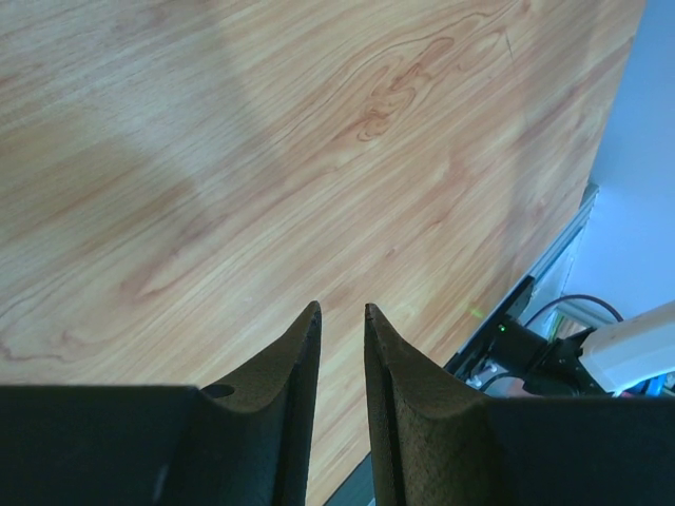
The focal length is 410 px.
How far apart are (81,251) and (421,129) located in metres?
0.188

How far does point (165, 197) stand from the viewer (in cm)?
15.0

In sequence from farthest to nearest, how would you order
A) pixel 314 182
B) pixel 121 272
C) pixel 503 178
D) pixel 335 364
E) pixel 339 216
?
pixel 503 178 > pixel 335 364 > pixel 339 216 > pixel 314 182 > pixel 121 272

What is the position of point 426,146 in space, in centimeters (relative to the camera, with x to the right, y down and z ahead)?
(5.1, -6.9, 25.8)

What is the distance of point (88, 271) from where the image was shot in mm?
142

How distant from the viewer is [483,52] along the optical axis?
10.06 inches

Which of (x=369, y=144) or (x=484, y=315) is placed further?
(x=484, y=315)

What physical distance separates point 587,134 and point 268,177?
1.537 ft

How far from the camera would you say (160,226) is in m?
0.154

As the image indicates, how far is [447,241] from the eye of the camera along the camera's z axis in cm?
34.5

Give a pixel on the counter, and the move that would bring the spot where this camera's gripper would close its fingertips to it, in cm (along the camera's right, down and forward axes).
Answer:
[212, 158], offset (-5.0, -5.8, 0.8)

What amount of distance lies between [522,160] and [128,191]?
0.349m

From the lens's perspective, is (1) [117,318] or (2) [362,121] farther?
(2) [362,121]

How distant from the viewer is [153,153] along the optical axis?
5.53 inches

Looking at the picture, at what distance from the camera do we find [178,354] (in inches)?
7.47

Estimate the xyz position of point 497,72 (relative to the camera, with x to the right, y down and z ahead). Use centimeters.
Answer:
(10.4, -12.5, 27.8)

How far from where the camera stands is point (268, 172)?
0.179m

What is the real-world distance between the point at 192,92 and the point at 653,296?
2.796ft
